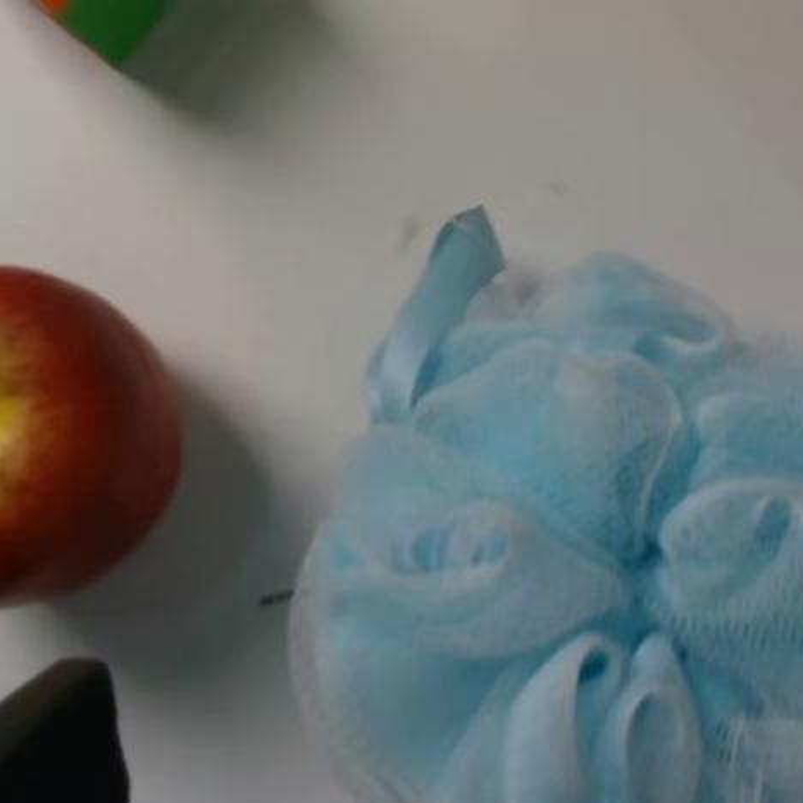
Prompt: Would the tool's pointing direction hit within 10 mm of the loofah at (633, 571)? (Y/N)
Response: N

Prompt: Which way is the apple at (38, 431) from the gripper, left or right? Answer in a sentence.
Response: The apple at (38, 431) is positioned to the gripper's left.

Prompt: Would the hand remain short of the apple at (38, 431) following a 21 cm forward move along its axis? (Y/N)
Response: N

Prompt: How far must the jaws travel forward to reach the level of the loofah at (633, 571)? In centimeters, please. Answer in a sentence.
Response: Depth-wise, along the approach, the loofah at (633, 571) lies in front of the fingers by 5.4 cm.

